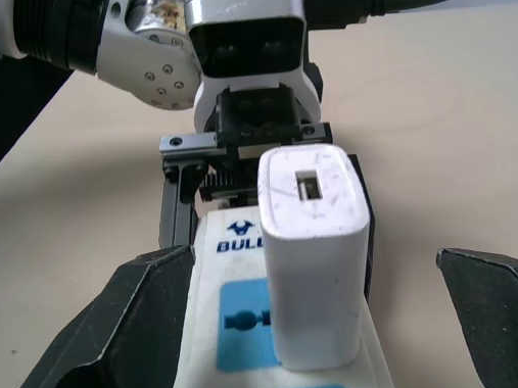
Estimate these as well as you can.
Input: From the camera, which is not to the left of the other, the white charger or the power strip?
Output: the white charger
Input: Dragging the mouse pointer from the white charger to the power strip in this image, which way would it move, right or left?
Output: left
Input: If objects were handed over in order from the top of the image to the bottom, which of the power strip or the white charger would be handed over first?
Output: the white charger
Input: Which side of the photo, bottom or top, should a crop start from so that the white charger disappears before the power strip?
Output: top
